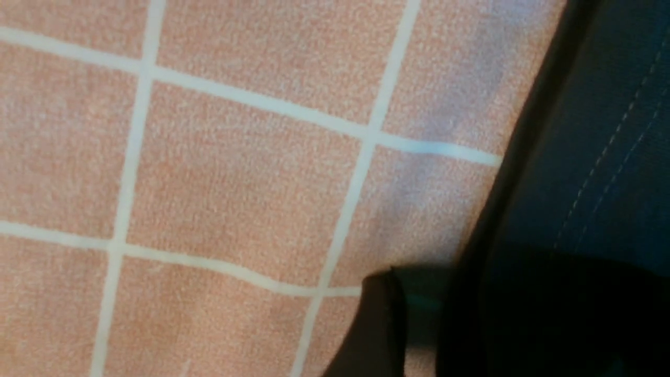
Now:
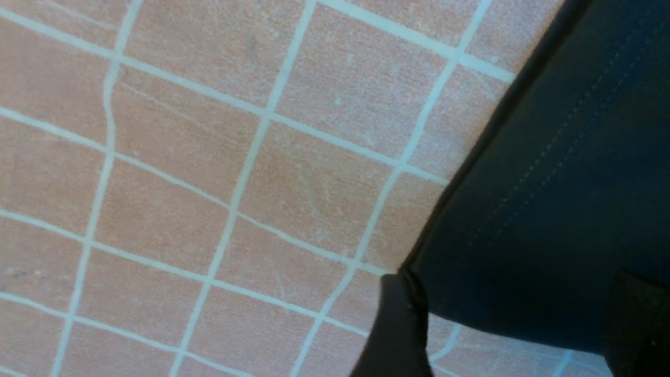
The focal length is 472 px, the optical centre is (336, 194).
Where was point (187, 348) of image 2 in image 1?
out of view
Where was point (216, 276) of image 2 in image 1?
out of view
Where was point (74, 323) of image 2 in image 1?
out of view
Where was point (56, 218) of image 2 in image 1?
out of view
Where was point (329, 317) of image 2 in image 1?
out of view
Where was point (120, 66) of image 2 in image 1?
out of view
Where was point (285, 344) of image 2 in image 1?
out of view
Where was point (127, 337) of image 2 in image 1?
out of view
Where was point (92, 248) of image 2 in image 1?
out of view
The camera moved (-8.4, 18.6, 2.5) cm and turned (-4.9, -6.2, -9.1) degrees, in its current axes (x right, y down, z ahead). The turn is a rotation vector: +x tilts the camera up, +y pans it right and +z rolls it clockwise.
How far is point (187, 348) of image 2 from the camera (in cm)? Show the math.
Same point in image 1: out of view, so can't triangulate
Depth ~ 19.9 cm
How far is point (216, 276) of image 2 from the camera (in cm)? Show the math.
Same point in image 1: out of view, so can't triangulate
Depth ~ 18.4 cm
